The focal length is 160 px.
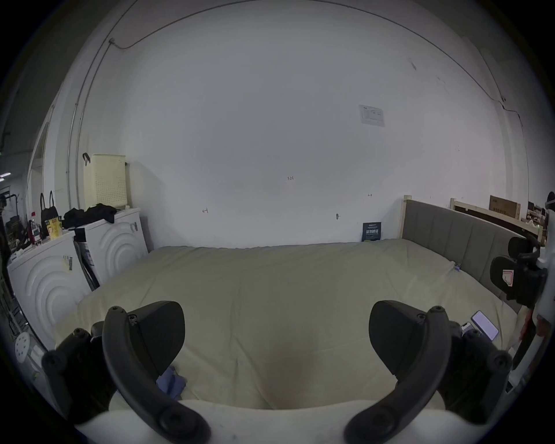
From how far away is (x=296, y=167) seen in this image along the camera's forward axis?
1.093 meters

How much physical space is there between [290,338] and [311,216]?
879 millimetres

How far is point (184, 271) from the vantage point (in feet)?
2.570

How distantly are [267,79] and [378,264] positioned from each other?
4.740 ft

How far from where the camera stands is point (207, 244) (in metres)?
1.236

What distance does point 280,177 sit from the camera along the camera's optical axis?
1.111 metres

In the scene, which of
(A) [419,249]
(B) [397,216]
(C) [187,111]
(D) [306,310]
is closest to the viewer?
(D) [306,310]

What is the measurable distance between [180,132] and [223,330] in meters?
1.349

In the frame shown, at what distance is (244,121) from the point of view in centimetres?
101.3

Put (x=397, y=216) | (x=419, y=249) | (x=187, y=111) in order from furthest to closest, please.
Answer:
(x=397, y=216)
(x=187, y=111)
(x=419, y=249)

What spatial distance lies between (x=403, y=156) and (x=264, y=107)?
1185 millimetres

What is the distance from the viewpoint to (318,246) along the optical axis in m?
1.093

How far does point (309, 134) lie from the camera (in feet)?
3.388

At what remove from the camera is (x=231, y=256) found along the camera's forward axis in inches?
38.56

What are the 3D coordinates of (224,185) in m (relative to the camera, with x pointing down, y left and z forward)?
(-0.271, 0.384, 1.126)

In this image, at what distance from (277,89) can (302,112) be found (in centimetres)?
26.9

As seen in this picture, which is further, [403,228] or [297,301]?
[403,228]

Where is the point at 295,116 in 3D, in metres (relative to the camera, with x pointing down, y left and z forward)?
(-0.754, -0.126, 1.001)

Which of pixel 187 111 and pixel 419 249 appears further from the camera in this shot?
pixel 187 111

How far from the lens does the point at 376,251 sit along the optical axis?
0.922 meters

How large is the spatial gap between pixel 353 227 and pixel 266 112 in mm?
1080

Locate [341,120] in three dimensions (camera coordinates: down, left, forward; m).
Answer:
(-0.754, -0.470, 0.997)

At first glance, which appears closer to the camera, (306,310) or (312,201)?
(306,310)
